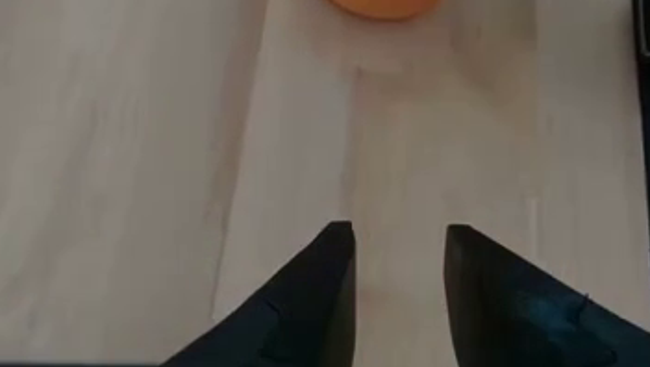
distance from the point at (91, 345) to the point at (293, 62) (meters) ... 0.151
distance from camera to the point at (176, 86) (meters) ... 0.277
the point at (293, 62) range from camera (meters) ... 0.287
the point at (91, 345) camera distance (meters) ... 0.243
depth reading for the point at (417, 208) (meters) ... 0.273
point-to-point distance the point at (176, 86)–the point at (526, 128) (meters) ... 0.169
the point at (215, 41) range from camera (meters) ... 0.285
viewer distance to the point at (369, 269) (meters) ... 0.263
